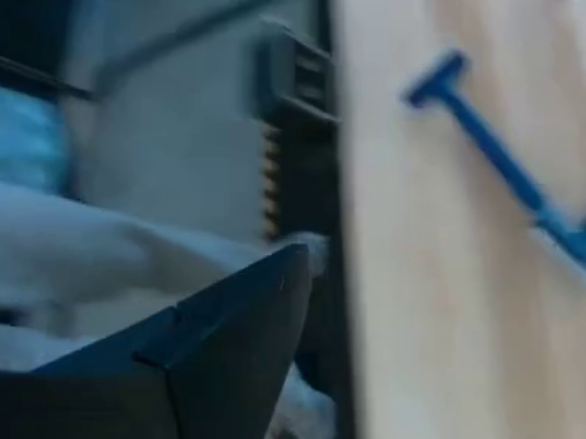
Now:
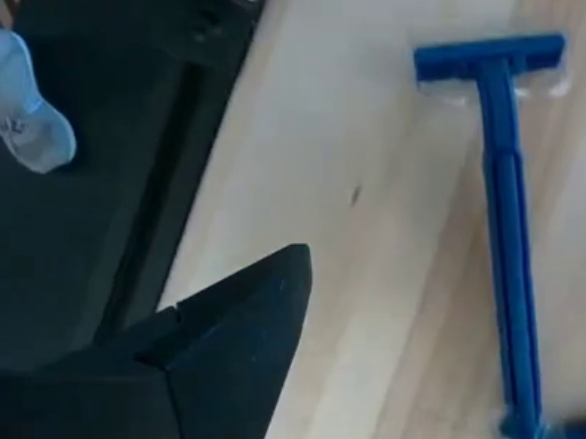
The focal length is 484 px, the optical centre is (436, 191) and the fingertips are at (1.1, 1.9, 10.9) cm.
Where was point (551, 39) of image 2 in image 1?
[452, 53]
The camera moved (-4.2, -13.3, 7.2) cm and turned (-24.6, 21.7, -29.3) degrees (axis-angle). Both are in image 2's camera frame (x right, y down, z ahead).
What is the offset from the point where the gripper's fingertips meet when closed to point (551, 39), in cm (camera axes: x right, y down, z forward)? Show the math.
In image 1: (452, 53)
Lens distortion: small
With the camera's turn undone = (452, 53) rotated by (24.6, -21.7, 29.3) degrees = (400, -242)
Shift in y = -242 - 39 = -281 px
Pixels from centre = -242 - 191 = -433 px
Depth = (focal length × move down - pixels from centre × move ahead) / shift = (484 × (-13.3) - (-433) × 7.2) / (-281) = (-6437.2 - (-3117.6)) / (-281) = -3319.6 / (-281) = 11.8 cm
Right of the camera = (x - centre x) × depth / focal length = (551 - 436) × 11.8 / 484 = 2.8 cm
Down from the camera = (y - centre y) × depth / focal length = (39 - 191) × 11.8 / 484 = -3.7 cm
From the fingertips = (right, down, depth) - fingertips = (2.8, -3.7, 11.8) - (1.1, 1.9, 10.9) = (1.7, -5.6, 0.9) cm
Between the fingers? no
